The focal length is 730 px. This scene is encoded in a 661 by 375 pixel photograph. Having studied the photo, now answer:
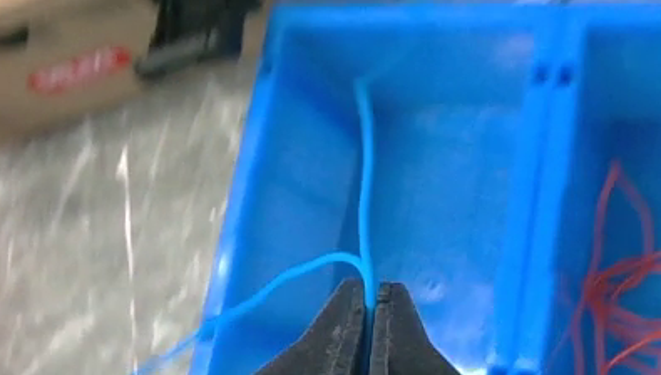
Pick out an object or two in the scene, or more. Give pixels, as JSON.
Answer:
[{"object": "single blue wire", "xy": [367, 195]}]

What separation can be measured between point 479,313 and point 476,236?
0.148ft

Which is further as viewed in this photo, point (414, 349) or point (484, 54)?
point (484, 54)

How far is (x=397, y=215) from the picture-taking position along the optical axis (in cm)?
44.5

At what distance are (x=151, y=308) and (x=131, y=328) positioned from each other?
20 mm

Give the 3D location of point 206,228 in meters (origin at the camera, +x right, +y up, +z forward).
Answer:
(-0.083, -0.028, 0.504)

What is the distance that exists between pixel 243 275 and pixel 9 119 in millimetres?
285

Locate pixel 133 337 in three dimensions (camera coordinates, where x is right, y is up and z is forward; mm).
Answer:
(-132, -102, 504)

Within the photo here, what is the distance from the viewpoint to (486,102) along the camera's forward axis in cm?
42.9

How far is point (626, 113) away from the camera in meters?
0.387

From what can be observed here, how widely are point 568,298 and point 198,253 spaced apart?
0.267 metres

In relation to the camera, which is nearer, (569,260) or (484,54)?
(569,260)

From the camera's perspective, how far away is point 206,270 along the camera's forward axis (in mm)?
495

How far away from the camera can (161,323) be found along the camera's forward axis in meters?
0.498

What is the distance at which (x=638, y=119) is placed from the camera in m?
0.393

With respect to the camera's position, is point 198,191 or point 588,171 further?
point 198,191

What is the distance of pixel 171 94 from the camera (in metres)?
0.549

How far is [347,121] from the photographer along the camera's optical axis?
1.481 ft
